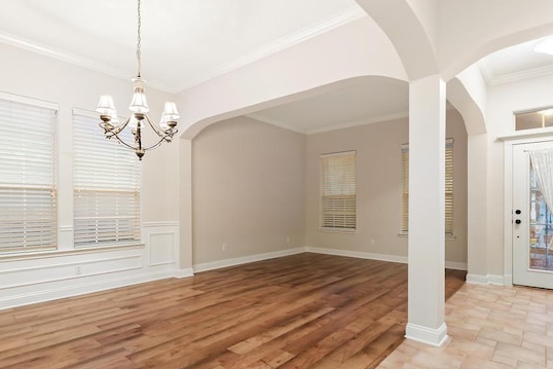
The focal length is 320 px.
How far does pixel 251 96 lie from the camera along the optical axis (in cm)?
433

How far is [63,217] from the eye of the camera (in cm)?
412

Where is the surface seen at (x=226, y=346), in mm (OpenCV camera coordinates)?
(-434, 1408, 2695)

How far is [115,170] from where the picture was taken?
471 centimetres

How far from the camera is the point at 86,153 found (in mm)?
4424

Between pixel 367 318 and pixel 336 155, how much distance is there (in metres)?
4.91

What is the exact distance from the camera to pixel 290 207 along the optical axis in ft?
25.8

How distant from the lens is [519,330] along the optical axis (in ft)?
10.4

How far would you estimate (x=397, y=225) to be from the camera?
6.76 metres

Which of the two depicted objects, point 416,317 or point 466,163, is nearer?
point 416,317

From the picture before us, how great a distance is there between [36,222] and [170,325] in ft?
7.60

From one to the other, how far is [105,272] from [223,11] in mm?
3799

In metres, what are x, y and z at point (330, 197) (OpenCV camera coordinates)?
(1.33, 0.34, 7.97)

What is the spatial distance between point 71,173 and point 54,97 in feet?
3.30

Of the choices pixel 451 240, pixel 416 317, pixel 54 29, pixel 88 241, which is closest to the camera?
pixel 416 317

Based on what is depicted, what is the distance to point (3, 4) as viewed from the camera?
10.3 ft

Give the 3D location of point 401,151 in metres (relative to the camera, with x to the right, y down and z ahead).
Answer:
(2.60, -0.68, 6.82)

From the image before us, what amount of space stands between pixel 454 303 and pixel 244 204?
4119 mm

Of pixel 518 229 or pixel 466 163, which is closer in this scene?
pixel 518 229

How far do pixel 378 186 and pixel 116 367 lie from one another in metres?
6.02

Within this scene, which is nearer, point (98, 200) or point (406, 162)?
point (98, 200)

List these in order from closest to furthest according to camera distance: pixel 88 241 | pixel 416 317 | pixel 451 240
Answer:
pixel 416 317 → pixel 88 241 → pixel 451 240

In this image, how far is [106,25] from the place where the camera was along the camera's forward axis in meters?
3.51
